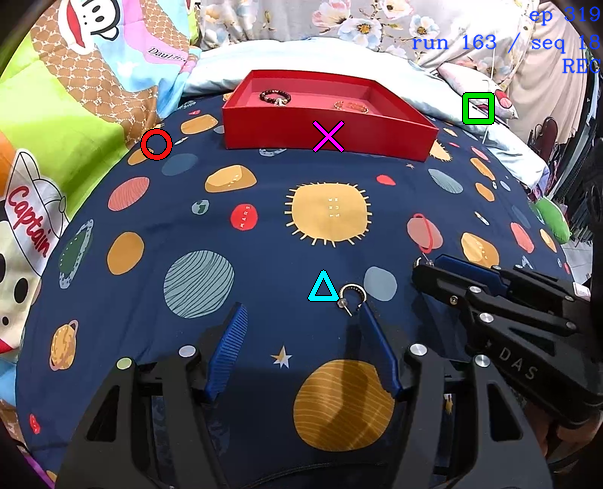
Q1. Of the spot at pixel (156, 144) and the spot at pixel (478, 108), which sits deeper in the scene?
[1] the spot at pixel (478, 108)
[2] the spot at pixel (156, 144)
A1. 1

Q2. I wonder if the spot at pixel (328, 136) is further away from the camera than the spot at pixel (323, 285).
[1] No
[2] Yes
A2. 2

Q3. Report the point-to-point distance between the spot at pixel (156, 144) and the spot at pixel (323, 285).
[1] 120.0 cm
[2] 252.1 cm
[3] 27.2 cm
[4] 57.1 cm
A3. 3

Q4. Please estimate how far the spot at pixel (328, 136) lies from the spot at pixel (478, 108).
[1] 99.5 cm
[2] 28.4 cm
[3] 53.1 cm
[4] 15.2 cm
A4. 1

